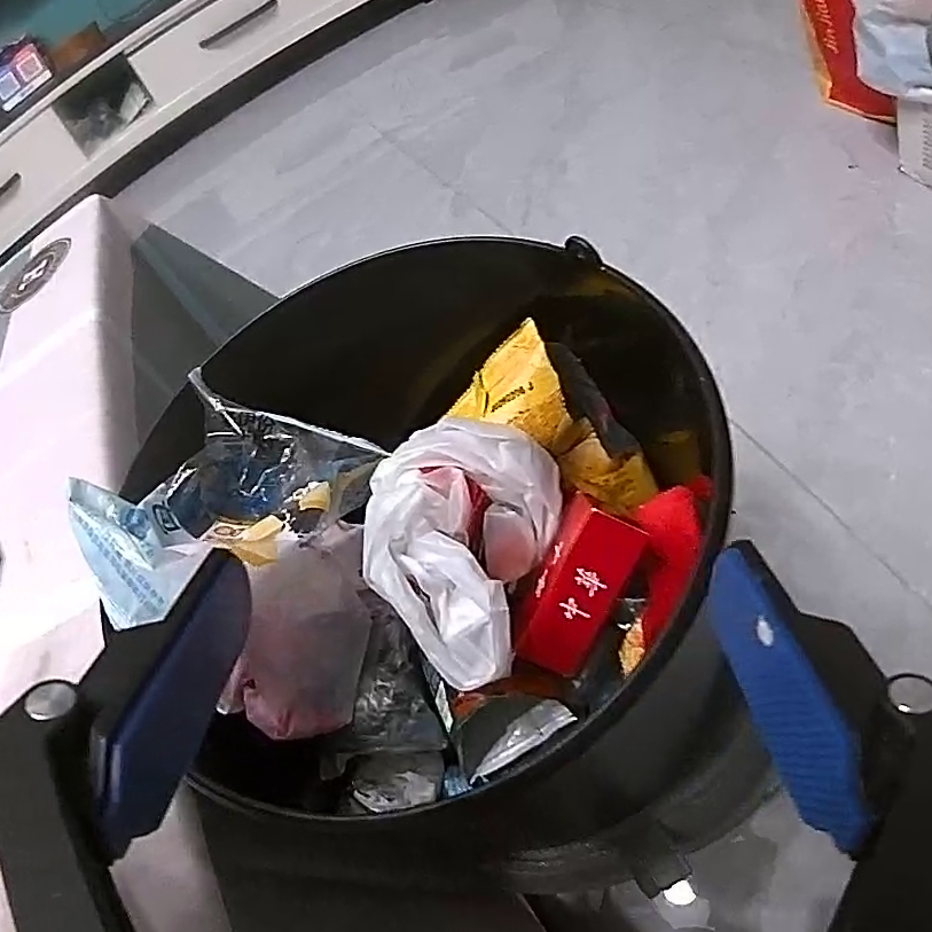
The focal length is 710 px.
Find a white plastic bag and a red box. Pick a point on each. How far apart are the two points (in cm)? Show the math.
White plastic bag: pixel (424, 568), depth ≈ 20.5 cm
Red box: pixel (596, 553), depth ≈ 21.0 cm
Offset in the image plane ≈ 5.2 cm
Depth offset = 21.0 − 20.5 = 0.5 cm
Straight-line distance = √(offset in the image plane² + depth offset²) = √(5.2² + 0.5²) = 5.2 cm
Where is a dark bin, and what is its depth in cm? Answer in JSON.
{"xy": [380, 345], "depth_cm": 30.4}
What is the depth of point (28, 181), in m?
1.518
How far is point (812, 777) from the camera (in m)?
0.071
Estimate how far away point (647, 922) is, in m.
0.390
